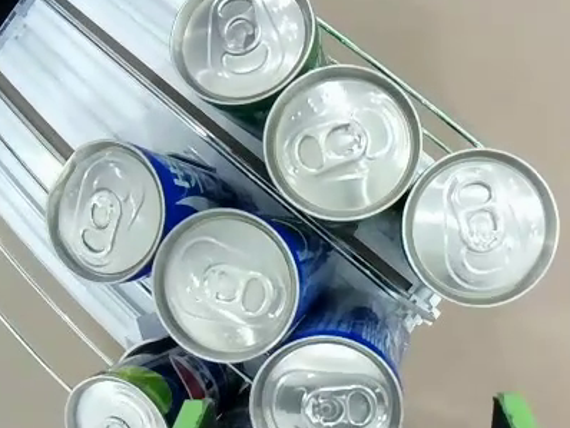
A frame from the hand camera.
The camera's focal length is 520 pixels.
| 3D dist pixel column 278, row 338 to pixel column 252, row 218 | 4.1 cm. |
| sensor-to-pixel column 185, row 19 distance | 17.8 cm. |
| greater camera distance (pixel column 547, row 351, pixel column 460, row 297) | Pixel column 547, row 351. |
